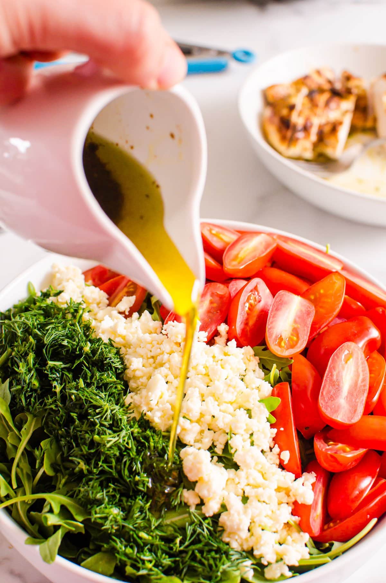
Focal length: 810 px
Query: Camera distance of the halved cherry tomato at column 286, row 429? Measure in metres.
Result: In camera coordinates, the halved cherry tomato at column 286, row 429 has a depth of 0.321 metres.
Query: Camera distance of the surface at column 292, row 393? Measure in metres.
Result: In camera coordinates, the surface at column 292, row 393 has a depth of 0.335 metres.
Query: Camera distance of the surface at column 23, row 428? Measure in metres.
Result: In camera coordinates, the surface at column 23, row 428 has a depth of 0.315 metres.
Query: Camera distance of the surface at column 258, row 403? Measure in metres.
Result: In camera coordinates, the surface at column 258, row 403 has a depth of 0.320 metres.
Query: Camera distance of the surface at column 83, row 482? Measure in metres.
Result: In camera coordinates, the surface at column 83, row 482 has a depth of 0.298 metres.
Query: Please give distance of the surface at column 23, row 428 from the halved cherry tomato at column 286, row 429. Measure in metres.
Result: The surface at column 23, row 428 and the halved cherry tomato at column 286, row 429 are 0.103 metres apart.
